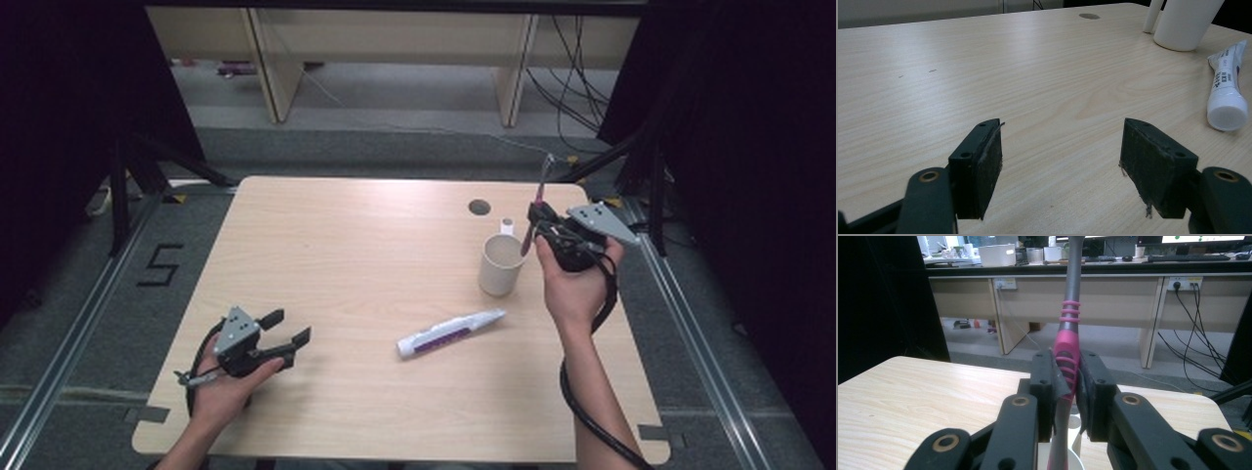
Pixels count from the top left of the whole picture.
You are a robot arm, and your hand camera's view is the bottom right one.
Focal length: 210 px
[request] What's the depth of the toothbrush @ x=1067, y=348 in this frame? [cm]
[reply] It's about 9.8 centimetres away.
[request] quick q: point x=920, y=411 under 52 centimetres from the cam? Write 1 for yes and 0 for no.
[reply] 1
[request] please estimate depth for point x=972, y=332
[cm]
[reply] Close to 246.0 centimetres.
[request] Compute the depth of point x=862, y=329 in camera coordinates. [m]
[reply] 1.170 metres or so.
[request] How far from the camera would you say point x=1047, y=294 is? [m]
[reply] Roughly 1.577 metres.
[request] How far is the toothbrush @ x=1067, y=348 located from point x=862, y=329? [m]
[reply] They're about 1.487 metres apart.
